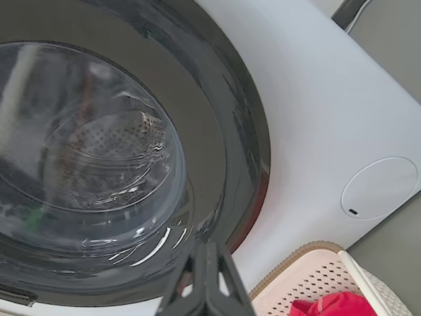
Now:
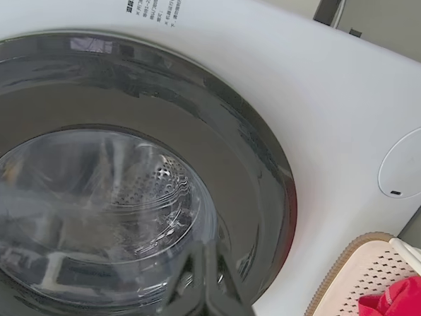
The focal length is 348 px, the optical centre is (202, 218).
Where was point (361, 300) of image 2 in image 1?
[294, 303]
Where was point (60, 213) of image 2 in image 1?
[17, 136]
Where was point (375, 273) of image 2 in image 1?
[314, 281]
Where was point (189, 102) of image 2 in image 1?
[194, 59]
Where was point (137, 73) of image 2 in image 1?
[150, 9]
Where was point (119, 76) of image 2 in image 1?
[131, 6]
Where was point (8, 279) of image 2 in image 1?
out of view
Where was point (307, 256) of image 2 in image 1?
[257, 250]
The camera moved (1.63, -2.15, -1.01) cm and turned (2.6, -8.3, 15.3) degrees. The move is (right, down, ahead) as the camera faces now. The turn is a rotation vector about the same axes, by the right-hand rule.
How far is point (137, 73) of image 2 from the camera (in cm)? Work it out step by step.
In image 1: (150, 9)
Lens distortion: small
Without the rotation = (150, 9) rotated by (-2.6, 8.3, -15.3) degrees = (152, 47)
Shift in y = 47 - 73 = -26 px
Pixels from centre = 47 - 218 = -171 px
Depth = (focal length · move down - pixels from centre · move ahead) / shift = (348 · (-2.15) - (-171) · (-1.01)) / (-26) = (-748.2 - 172.71) / (-26) = -920.91 / (-26) = 35.4 cm
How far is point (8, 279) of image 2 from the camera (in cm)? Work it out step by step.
In image 1: out of view, so can't triangulate
Depth by eye ≈ 51.6 cm
